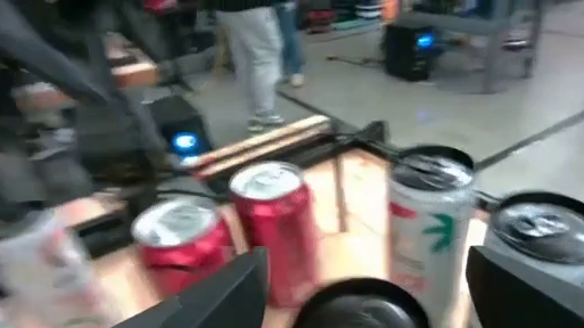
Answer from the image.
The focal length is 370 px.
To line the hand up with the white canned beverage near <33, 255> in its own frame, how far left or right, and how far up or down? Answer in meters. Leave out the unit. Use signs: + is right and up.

-0.259, -0.088

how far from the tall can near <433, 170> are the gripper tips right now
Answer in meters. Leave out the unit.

0.130

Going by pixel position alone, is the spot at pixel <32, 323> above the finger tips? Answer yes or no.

no

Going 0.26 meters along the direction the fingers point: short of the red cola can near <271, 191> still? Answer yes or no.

no

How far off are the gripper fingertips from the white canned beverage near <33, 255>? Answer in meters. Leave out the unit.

0.318

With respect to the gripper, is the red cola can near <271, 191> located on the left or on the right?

left

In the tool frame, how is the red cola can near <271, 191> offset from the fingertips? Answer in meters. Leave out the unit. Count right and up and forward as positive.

-0.064, -0.035, 0.167

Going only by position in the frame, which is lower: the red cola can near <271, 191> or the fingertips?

the fingertips

